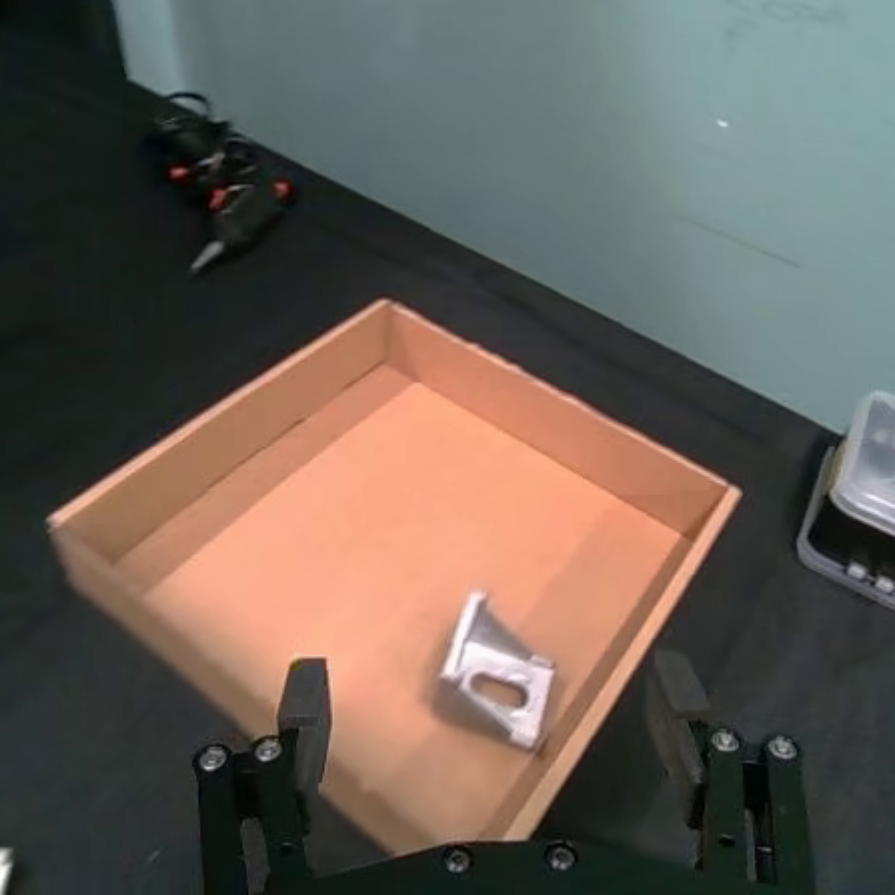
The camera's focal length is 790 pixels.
### teleop here, will the box near column 393, row 473 fit between the pads at 83 millimetres open? Return a boolean.
false

### How far away from the viewer does the box near column 393, row 473 sit? Tell me briefly.
About 378 millimetres from the camera.

